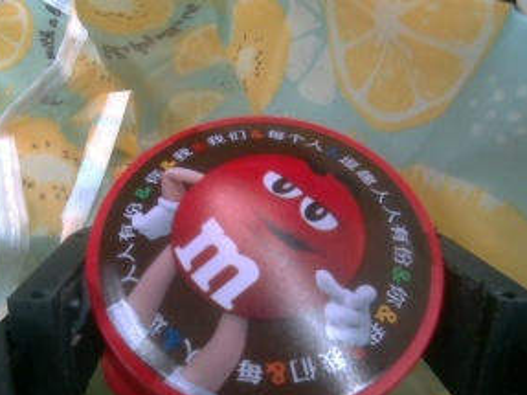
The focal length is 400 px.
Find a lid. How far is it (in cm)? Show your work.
Pixel: (263, 254)
Opposite edges: (87, 277), (441, 277)
Span in pixels = 441 - 87 = 354 px
Real span ≈ 5.8 cm
Distance from the camera = focal length × real span / span in pixels = 400 × 5.8 / 354 = 6.6 cm
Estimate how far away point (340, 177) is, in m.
0.072
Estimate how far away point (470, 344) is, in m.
0.068
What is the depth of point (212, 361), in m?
0.058
